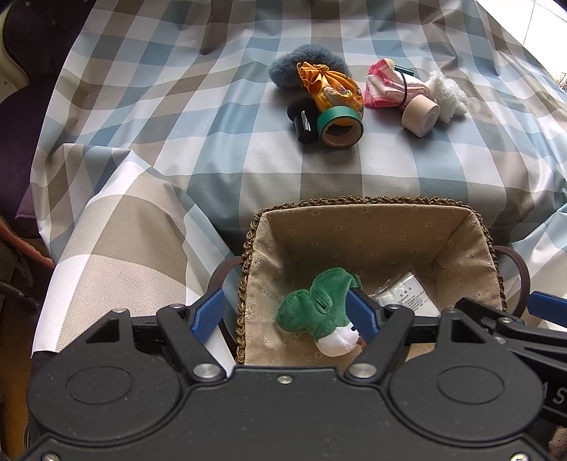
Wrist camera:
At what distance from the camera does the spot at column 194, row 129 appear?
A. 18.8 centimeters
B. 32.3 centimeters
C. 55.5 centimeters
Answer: B
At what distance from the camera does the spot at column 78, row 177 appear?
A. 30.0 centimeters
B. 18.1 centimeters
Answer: A
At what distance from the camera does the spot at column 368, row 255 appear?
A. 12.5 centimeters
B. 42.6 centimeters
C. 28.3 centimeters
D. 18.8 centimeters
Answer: C
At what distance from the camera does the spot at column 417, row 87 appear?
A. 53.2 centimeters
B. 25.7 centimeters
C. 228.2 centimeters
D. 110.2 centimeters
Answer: B
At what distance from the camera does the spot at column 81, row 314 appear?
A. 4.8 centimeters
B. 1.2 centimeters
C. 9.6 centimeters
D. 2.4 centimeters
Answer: C
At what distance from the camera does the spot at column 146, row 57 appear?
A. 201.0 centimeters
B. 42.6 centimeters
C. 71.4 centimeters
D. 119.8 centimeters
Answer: B
